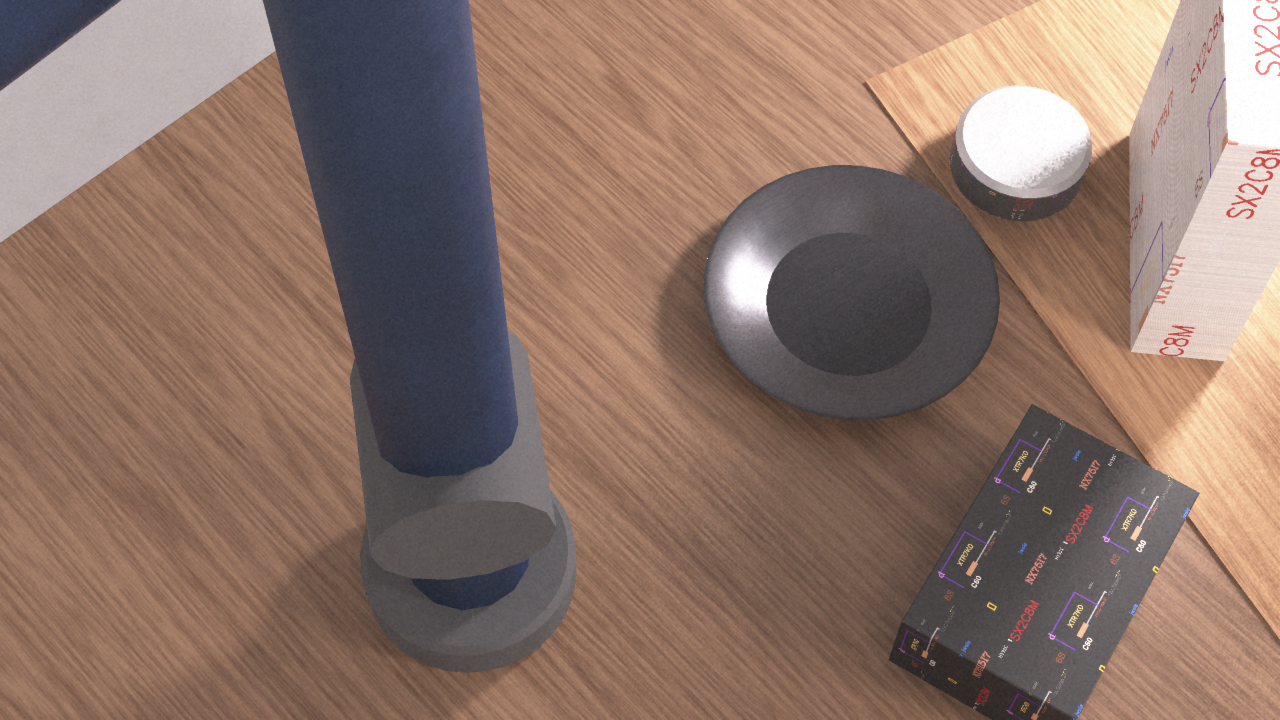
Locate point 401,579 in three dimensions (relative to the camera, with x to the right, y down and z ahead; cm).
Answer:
(-13.2, 12.1, 112.2)

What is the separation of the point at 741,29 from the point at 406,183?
643mm

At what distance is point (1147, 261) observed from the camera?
1208 mm

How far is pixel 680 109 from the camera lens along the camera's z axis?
1318mm

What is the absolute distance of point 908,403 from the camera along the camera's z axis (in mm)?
1194

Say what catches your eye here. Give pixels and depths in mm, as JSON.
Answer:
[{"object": "plate", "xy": [851, 292], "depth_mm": 1248}]

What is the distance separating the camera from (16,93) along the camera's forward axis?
2.460 meters

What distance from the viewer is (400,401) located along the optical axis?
900 mm

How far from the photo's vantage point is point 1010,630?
108.3cm

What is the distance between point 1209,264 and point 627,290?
34.6 cm

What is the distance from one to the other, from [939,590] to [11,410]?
1.821 ft

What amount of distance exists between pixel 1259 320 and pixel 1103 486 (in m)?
0.195

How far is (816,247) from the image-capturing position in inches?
49.75

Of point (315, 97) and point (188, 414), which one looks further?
point (188, 414)

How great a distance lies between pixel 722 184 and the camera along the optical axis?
1290mm

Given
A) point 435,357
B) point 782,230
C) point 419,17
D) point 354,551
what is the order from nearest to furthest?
point 419,17 < point 435,357 < point 354,551 < point 782,230

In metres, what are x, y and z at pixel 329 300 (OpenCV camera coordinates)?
(-0.190, -0.036, 1.247)

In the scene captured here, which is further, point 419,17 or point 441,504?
point 441,504
